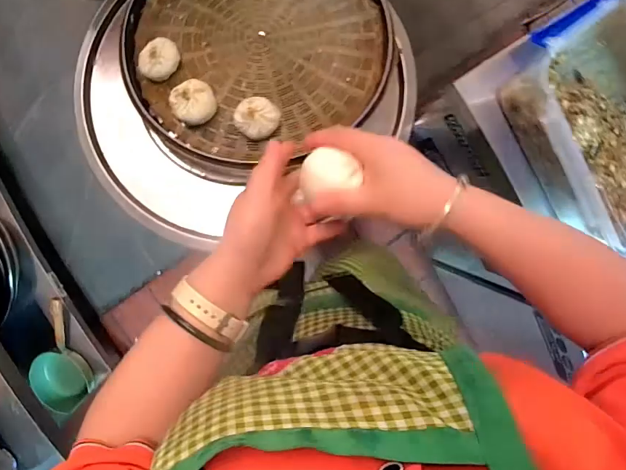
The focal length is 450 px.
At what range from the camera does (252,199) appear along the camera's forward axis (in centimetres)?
35.0

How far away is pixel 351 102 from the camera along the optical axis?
2.164 feet

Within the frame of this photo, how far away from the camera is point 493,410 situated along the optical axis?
0.197 meters

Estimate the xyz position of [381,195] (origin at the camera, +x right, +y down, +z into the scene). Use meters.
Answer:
(0.054, -0.031, 0.349)

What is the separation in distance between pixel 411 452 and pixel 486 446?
0.121 feet

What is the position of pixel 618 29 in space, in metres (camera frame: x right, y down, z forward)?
(0.460, -0.289, 0.489)

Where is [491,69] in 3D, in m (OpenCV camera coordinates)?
(0.227, -0.201, 0.497)

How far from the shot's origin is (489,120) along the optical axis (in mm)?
480

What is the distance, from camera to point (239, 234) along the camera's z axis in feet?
1.130

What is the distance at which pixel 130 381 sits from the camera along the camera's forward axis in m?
0.309

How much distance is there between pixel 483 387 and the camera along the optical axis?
0.700 ft

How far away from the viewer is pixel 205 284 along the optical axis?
1.116 ft

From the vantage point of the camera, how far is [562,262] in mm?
306
